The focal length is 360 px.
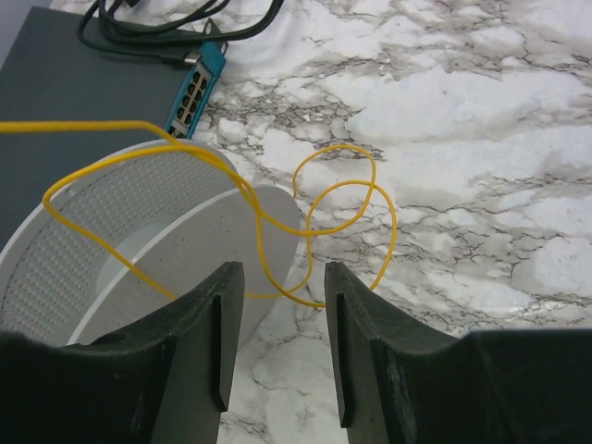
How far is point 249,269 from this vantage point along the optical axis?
0.25m

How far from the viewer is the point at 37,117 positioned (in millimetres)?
423

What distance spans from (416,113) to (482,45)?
85 millimetres

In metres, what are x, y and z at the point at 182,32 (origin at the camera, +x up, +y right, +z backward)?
(0.201, -0.122, -0.378)

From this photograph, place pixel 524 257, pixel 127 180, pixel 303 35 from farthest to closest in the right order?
1. pixel 303 35
2. pixel 524 257
3. pixel 127 180

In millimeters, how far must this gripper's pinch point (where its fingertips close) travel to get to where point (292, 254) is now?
166

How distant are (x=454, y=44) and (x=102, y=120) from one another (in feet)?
1.20

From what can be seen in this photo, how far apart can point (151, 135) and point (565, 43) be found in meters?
0.39

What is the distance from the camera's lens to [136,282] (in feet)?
0.53

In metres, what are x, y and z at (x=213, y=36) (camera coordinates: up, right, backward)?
(0.187, -0.085, -0.360)

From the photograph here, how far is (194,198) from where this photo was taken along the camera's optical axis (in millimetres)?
242

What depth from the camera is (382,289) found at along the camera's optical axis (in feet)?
1.02

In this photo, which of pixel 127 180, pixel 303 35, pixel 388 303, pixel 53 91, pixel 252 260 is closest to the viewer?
pixel 388 303

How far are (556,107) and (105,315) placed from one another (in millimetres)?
357

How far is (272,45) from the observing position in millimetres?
398

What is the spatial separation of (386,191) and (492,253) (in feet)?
0.33

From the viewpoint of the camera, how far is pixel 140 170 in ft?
0.68

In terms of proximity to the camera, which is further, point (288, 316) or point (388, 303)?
point (288, 316)

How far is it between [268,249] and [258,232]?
32 millimetres

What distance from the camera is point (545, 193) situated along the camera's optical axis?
11.31 inches

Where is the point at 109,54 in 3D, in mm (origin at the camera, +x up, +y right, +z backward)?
(192, -213, -406)

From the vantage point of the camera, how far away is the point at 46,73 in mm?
432

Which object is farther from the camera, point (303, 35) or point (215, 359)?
point (303, 35)

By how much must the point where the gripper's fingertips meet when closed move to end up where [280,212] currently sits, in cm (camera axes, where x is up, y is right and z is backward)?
(2.8, -0.6, -9.7)

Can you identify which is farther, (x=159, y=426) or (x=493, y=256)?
(x=493, y=256)

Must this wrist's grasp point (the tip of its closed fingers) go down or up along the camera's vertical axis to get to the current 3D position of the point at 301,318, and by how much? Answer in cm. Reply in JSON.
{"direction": "down", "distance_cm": 6.5}

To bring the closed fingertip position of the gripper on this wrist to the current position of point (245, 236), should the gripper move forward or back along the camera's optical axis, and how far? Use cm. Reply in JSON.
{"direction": "forward", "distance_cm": 7.2}
